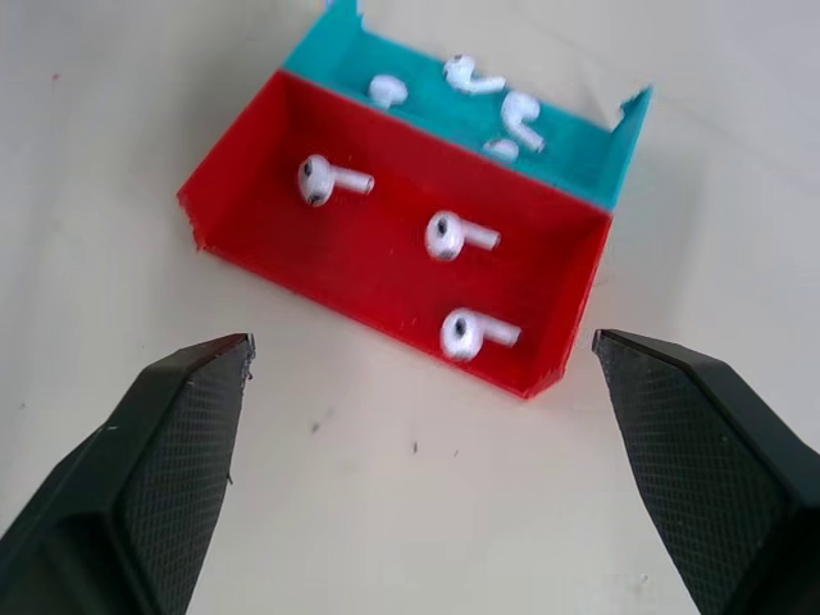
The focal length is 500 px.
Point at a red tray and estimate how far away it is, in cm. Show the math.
Location: (351, 253)
Edge pixels: (355, 317), (436, 139)
Apparent size = sqrt((436 - 355)**2 + (317 - 139)**2) = 196 px
Actual size ~ 8.0 cm
Distance from the camera = focal length * actual size / apparent size = 500 * 8.0 / 196 = 20.4 cm
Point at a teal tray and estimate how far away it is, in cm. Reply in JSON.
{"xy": [474, 115], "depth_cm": 25.0}
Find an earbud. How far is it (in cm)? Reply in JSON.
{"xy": [449, 233], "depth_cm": 21.1}
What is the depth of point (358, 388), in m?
0.195
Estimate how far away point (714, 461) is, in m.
0.066
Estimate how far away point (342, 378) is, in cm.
19.6
